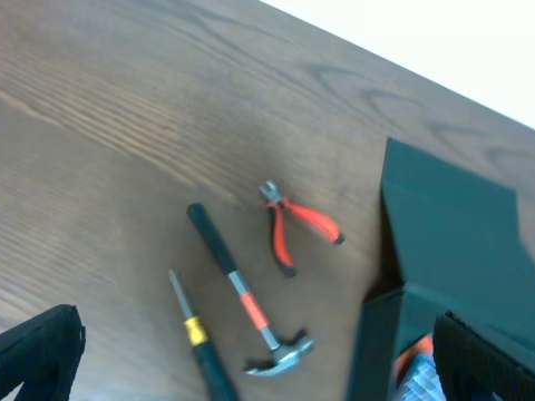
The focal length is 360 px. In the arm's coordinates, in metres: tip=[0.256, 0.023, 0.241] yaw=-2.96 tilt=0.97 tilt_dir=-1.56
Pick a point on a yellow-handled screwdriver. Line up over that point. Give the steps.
Yellow-handled screwdriver: pixel (211, 363)
Spot straight below the gripper: (186, 372)
Offset right in the picture ≈ 0.019 m
Offset up in the picture ≈ 0.007 m
Picture right, in the arm's axes = (cos(yaw), sin(yaw)) = (cos(-2.96), sin(-2.96)) = (-0.984, -0.181)
Picture up, in the arm's axes = (-sin(yaw), cos(yaw)) = (0.181, -0.984)
Move = offset right * picture right + offset up * picture up = 0.019 * (-0.984, -0.181) + 0.007 * (0.181, -0.984) = (-0.017, -0.010) m
Target = tip + move = (0.256, 0.023) + (-0.017, -0.010) = (0.239, 0.013) m
Length of the move = sqrt((-0.017)^2 + (-0.010)^2) = 0.01972 m
Already lined up (within 0.02 m)? 0.01972 < 0.02, so yes
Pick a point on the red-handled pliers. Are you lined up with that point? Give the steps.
Red-handled pliers: pixel (315, 217)
Spot straight below the gripper: (186, 372)
Offset right in the picture ≈ 0.123 m
Offset up in the picture ≈ 0.157 m
Picture right, in the arm's axes = (cos(yaw), sin(yaw)) = (cos(-2.96), sin(-2.96)) = (-0.984, -0.181)
Picture up, in the arm's axes = (-sin(yaw), cos(yaw)) = (0.181, -0.984)
Move = offset right * picture right + offset up * picture up = 0.123 * (-0.984, -0.181) + 0.157 * (0.181, -0.984) = (-0.093, -0.177) m
Target = tip + move = (0.256, 0.023) + (-0.093, -0.177) = (0.163, -0.154) m
Length of the move = sqrt((-0.093)^2 + (-0.177)^2) = 0.200 m
Lined up (within 0.02 m)? 0.200 >= 0.02, so no
